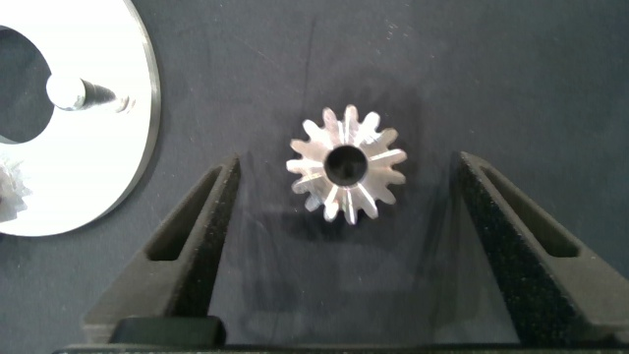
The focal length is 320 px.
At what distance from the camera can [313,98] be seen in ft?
0.435

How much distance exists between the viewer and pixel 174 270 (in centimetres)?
7.5

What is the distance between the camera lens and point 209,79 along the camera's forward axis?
13.6 cm

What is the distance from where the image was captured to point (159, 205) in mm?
148

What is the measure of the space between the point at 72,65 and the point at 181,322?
127mm

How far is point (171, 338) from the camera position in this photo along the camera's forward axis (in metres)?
0.063

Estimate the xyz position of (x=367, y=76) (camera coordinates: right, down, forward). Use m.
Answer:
(0.019, -0.041, 0.129)

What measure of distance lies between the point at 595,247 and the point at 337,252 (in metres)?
0.108

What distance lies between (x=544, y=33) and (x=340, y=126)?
0.086 m

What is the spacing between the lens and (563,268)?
75mm

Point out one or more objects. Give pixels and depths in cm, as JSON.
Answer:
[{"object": "bare pin", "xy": [73, 92], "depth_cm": 10.8}]

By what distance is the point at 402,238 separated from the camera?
13.9 centimetres

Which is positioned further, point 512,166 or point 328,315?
point 328,315

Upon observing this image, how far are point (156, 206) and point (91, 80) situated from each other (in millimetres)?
60

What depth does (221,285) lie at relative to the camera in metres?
0.152

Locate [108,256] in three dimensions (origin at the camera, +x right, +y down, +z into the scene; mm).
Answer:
(-104, 39, 156)

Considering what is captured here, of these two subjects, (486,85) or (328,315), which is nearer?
(486,85)

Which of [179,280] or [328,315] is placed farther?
[328,315]
